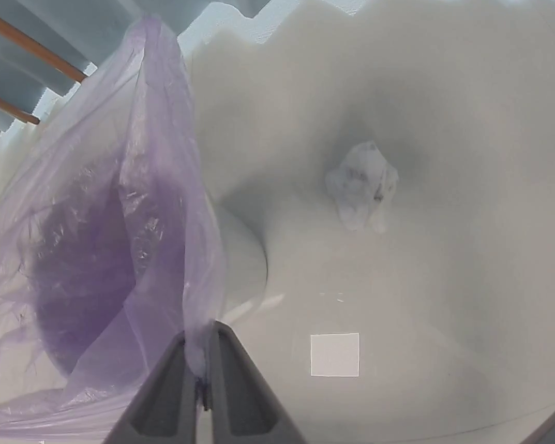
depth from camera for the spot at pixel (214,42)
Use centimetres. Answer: 45.5 centimetres
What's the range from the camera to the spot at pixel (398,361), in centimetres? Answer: 32.6 centimetres
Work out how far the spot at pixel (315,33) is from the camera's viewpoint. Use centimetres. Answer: 42.5 centimetres
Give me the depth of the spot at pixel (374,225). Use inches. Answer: 14.2 inches
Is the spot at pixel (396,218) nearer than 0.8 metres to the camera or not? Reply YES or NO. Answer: YES
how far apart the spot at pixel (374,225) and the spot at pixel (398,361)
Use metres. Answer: 0.177 metres
